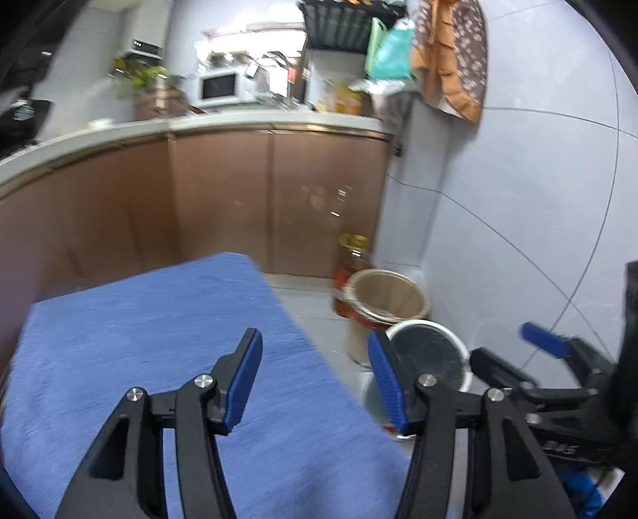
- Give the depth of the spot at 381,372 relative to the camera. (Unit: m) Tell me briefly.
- The spot at 381,372 is at a depth of 0.093 m.
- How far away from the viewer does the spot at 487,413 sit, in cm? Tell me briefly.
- The z-distance from the camera to the spot at 487,413 is 5.4 cm.
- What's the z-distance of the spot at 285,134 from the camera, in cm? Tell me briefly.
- From the viewpoint of this photo, the spot at 285,134 is 81.0 cm away.
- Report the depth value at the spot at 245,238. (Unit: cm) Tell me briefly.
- Along the camera's viewing axis, the spot at 245,238 is 104.0 cm out.
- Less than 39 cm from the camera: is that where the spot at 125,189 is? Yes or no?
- no
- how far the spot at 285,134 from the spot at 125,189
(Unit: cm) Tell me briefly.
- The real-world distance between the spot at 285,134 and the spot at 125,189 is approximately 61.1 cm.
